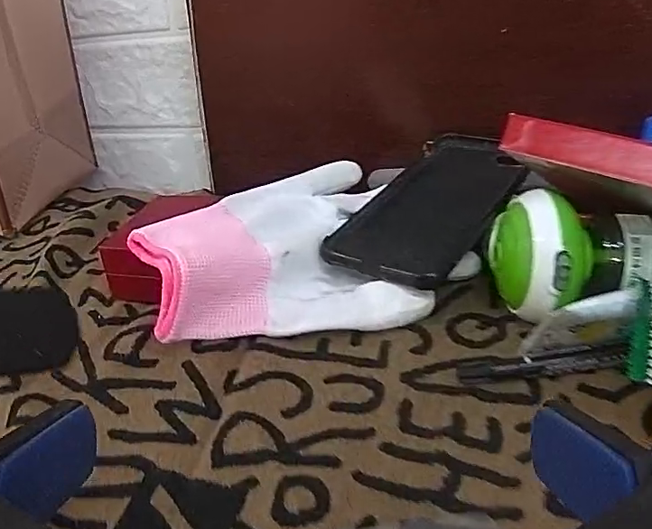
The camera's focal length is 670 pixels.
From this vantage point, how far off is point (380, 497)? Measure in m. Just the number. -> 0.231
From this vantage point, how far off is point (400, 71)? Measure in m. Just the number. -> 0.413
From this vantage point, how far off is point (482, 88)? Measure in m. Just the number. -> 0.400
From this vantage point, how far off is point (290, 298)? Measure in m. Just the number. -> 0.326
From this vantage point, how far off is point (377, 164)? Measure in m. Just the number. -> 0.449
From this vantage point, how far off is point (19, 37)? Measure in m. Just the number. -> 0.428
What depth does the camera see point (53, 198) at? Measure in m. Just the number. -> 0.484
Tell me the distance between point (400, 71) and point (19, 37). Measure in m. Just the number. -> 0.270
